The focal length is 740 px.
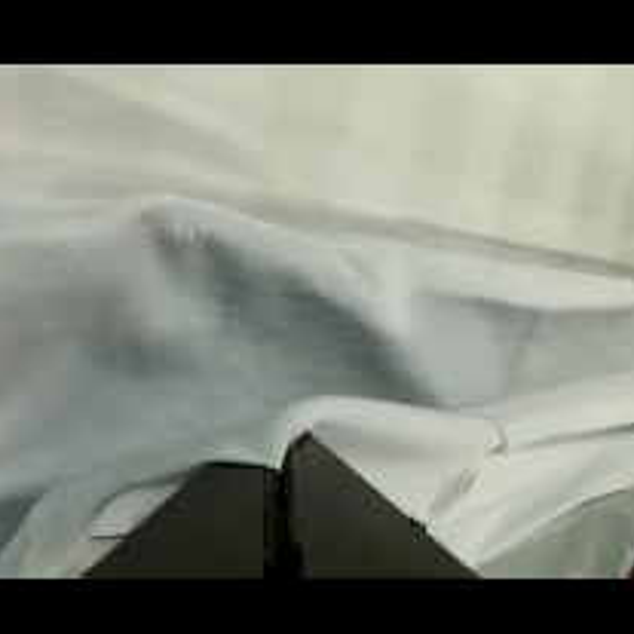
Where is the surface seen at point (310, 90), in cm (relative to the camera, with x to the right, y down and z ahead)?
(-0.2, -7.6, 24.9)

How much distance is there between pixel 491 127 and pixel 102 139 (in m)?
0.19

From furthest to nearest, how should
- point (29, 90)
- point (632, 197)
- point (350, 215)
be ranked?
point (632, 197) > point (350, 215) > point (29, 90)

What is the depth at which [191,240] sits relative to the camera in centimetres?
22.4

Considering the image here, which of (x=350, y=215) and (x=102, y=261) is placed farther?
(x=350, y=215)

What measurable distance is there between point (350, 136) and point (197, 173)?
0.228 feet

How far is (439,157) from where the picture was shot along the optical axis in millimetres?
311

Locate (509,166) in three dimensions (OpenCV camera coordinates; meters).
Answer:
(0.091, -0.071, 0.353)

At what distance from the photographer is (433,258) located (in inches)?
12.83

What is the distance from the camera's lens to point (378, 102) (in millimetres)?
275

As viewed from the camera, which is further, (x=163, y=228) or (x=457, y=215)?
(x=457, y=215)

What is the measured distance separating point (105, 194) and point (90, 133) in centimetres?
1.7

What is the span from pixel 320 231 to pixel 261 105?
0.05 meters

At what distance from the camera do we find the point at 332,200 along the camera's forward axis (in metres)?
0.27

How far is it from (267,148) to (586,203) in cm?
24.6

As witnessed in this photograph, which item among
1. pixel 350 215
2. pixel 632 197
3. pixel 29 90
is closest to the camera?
pixel 29 90

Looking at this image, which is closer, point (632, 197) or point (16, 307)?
point (16, 307)

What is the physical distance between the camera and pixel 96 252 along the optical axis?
20.2cm

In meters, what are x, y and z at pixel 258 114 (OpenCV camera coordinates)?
(-0.019, -0.065, 0.236)

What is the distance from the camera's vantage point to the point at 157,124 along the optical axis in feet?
0.69

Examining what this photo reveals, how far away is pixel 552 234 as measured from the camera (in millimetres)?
403

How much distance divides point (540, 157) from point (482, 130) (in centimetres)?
5.8

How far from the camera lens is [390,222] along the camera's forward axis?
0.982 ft
